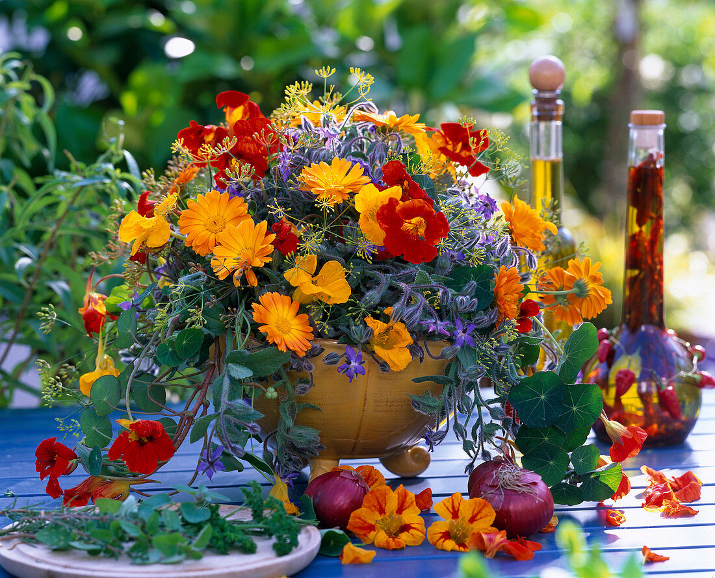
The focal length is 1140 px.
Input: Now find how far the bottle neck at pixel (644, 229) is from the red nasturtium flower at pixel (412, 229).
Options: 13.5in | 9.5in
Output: 13.5in
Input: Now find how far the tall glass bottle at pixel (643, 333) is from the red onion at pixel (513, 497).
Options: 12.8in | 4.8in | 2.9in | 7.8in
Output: 12.8in
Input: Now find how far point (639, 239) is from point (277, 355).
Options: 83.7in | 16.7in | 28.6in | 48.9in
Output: 16.7in
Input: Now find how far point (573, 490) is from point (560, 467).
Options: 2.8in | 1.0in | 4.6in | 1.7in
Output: 1.0in
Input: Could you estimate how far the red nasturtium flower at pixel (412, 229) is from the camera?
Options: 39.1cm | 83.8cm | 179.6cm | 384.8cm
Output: 83.8cm
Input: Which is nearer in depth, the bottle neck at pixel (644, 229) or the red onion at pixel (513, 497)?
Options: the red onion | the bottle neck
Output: the red onion
